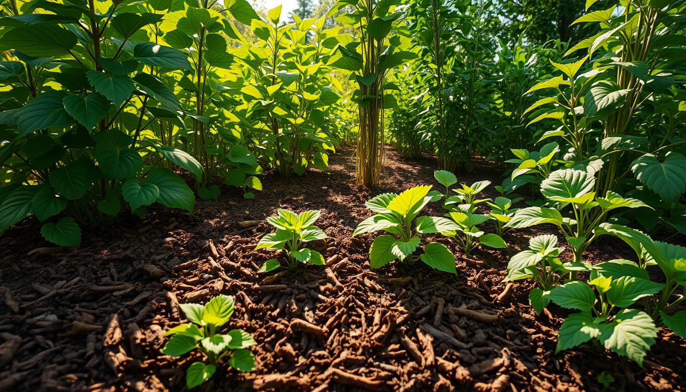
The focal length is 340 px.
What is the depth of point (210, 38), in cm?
122.0
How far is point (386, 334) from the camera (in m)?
0.720
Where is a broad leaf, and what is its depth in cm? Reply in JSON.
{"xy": [629, 334], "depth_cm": 59.1}
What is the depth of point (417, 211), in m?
0.921
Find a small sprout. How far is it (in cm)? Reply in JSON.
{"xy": [292, 239], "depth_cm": 91.5}
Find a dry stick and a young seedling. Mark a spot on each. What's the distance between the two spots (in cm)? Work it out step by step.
Dry stick: at (473, 314), depth ≈ 78.2 cm
Young seedling: at (579, 204), depth ≈ 79.6 cm
Gap across the image ≈ 35.2 cm
Depth gap = 79.6 - 78.2 = 1.4 cm
Straight-line distance = √(gap across the image² + depth gap²) = √(35.2² + 1.4²) = 35.2 cm
